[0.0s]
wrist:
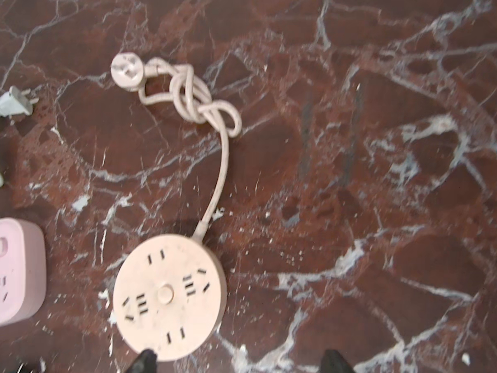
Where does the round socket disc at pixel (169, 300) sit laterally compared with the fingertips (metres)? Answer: My estimate is 0.056 m to the left.
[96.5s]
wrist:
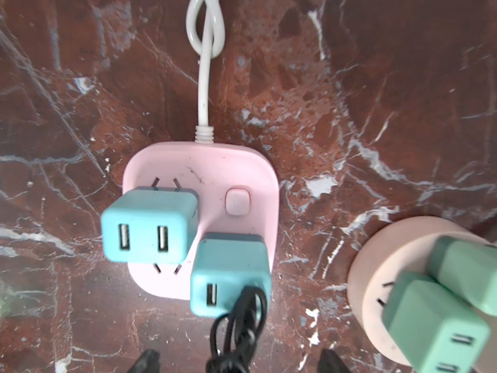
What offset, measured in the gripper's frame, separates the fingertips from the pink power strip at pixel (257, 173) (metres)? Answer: 0.015 m to the right, 0.027 m up and 0.097 m forward, gripper frame.
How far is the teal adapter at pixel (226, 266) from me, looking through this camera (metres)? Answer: The camera is 0.141 m from the teal adapter at pixel (226, 266).
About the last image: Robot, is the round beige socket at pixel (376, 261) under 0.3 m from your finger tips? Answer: yes
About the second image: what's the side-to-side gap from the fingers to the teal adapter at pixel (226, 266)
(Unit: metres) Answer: Something like 0.003 m to the left.
